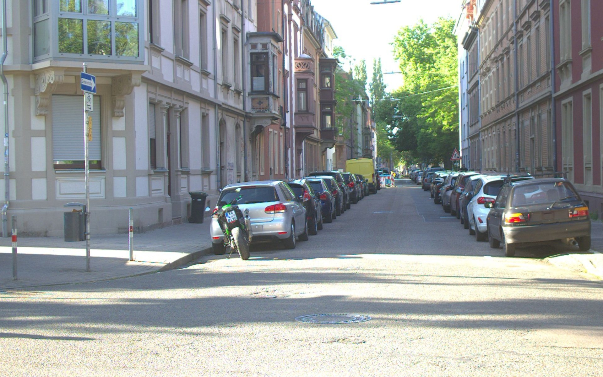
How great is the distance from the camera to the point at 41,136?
25.1m

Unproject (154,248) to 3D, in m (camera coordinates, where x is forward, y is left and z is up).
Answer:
(22.85, 3.08, -1.36)

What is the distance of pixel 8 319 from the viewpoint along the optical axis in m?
12.1

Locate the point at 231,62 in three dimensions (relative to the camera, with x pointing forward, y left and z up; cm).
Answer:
(3966, 250, 445)

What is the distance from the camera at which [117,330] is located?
10.9m

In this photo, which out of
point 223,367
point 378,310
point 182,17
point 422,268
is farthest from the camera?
point 182,17

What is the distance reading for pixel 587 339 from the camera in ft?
31.7

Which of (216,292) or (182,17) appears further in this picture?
(182,17)

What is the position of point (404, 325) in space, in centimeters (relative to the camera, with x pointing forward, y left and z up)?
(1081, -105, -140)

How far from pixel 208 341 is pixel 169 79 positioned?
19.8 m

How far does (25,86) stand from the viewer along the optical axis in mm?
25057

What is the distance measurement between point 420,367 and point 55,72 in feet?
58.0

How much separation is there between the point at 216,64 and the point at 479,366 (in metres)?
29.3

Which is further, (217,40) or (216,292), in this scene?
(217,40)

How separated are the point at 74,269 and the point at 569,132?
23.4 meters

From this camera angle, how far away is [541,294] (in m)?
14.1

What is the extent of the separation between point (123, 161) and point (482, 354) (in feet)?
60.2

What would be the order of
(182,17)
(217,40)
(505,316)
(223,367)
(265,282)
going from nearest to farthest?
(223,367)
(505,316)
(265,282)
(182,17)
(217,40)

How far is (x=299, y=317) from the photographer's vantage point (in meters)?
11.6

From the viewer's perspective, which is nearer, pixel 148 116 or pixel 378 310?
pixel 378 310

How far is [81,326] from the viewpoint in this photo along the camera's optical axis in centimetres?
1118

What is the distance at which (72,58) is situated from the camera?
24.3 metres

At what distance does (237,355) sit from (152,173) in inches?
739
